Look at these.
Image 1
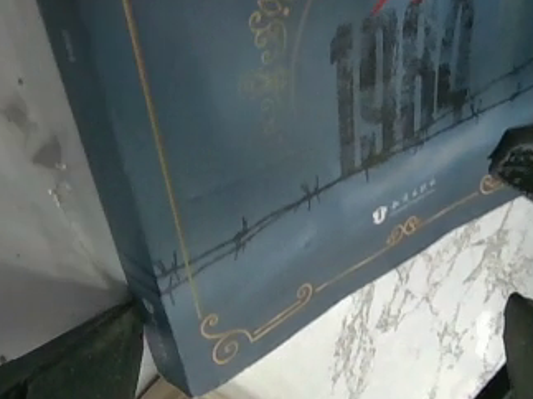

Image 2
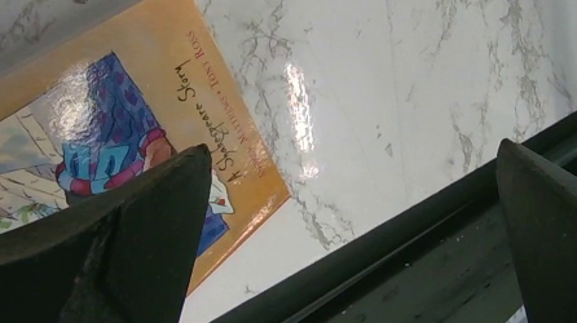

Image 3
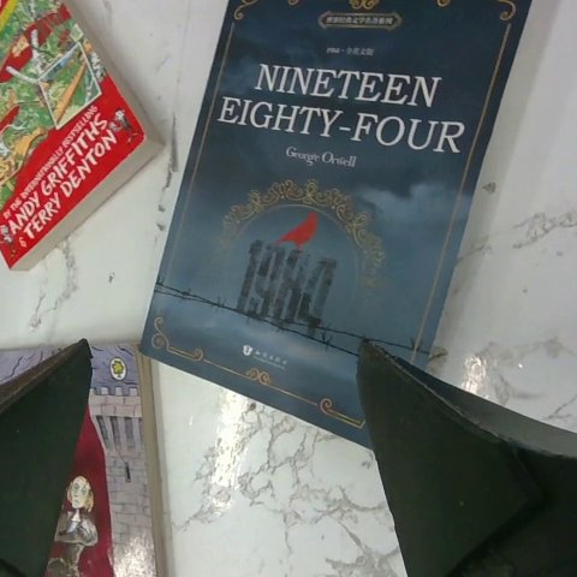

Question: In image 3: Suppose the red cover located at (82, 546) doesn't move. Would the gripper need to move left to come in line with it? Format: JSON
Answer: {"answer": true}

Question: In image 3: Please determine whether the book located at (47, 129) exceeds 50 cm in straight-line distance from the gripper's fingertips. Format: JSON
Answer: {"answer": false}

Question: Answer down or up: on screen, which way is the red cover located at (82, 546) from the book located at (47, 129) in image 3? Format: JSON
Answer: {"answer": "down"}

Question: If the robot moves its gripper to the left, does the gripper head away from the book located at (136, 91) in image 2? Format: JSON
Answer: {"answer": false}

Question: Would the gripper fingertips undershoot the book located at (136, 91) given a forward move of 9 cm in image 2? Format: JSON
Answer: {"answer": false}

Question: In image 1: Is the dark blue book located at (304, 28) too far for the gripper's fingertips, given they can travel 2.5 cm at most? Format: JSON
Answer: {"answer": true}

